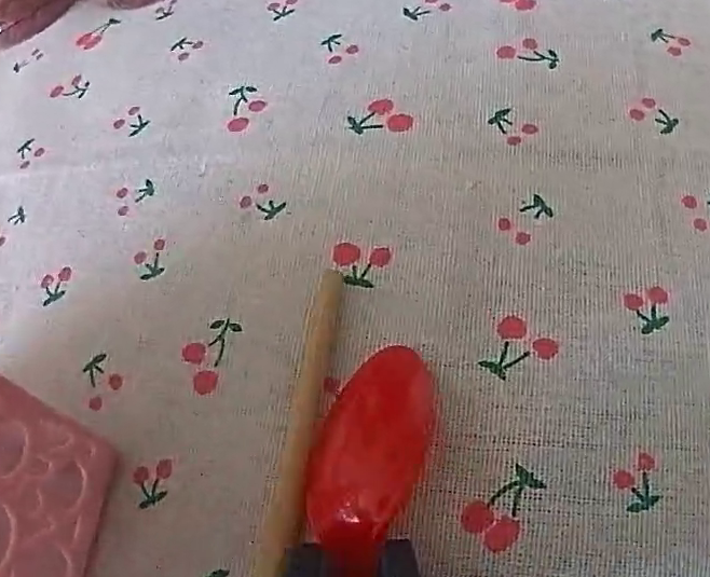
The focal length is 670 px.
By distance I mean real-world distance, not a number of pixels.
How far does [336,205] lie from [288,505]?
73mm

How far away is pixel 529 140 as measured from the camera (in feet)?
0.53

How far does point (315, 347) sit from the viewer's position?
145 millimetres

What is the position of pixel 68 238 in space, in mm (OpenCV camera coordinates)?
(-81, -16, 177)

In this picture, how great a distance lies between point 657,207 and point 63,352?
15.1cm

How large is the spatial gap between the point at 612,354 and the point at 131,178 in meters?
0.14

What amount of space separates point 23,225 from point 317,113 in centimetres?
9.4

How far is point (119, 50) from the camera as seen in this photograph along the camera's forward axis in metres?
0.21

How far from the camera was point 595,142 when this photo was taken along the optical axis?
6.22 inches

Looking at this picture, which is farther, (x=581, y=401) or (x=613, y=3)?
(x=613, y=3)

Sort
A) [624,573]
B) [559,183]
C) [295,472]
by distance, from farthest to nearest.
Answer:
1. [559,183]
2. [295,472]
3. [624,573]

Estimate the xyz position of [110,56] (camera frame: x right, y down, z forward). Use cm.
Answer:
(-8.5, -8.4, 21.4)

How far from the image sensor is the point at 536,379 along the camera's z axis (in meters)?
0.13

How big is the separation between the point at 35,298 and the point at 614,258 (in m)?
0.15

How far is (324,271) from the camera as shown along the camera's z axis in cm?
15.5

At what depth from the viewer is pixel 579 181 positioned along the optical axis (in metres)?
0.15

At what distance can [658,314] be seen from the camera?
13.4 centimetres

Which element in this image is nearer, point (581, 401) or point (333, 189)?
point (581, 401)

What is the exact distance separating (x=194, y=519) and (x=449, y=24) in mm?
153

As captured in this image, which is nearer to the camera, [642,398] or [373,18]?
[642,398]

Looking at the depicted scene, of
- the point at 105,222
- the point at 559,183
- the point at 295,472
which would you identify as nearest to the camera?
the point at 295,472

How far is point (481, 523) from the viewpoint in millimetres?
121

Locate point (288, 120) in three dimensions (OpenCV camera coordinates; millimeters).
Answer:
(-18, -47, 180)
